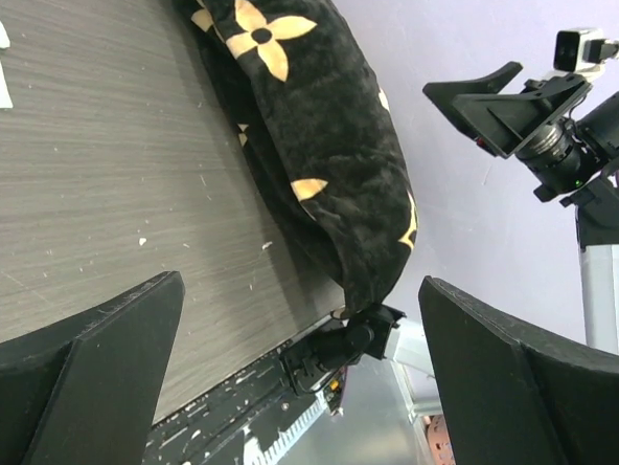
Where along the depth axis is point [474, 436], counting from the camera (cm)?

10.1

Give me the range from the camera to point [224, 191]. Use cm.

62.9

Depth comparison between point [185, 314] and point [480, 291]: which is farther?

point [480, 291]

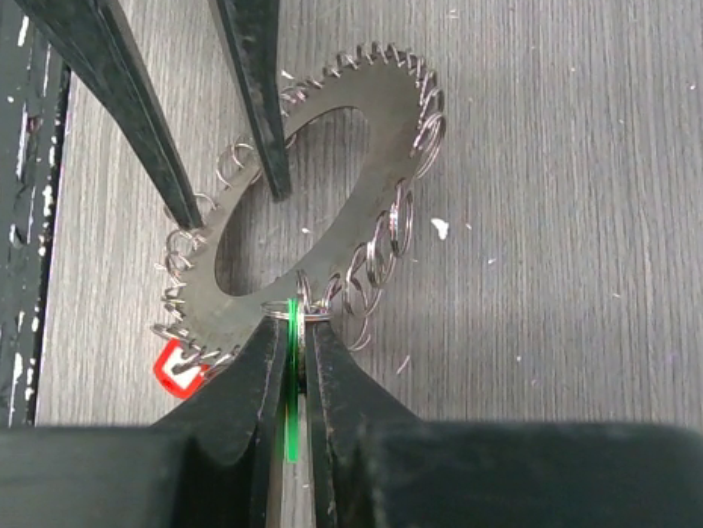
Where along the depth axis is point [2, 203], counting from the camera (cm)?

29.0

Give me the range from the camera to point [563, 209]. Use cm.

27.8

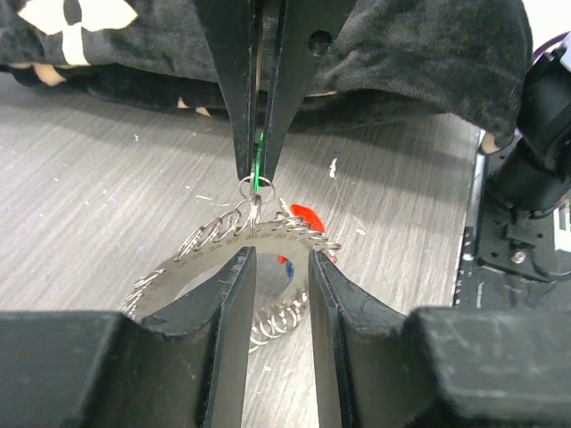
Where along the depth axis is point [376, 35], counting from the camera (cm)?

29.9

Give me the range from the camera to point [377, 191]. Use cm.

38.6

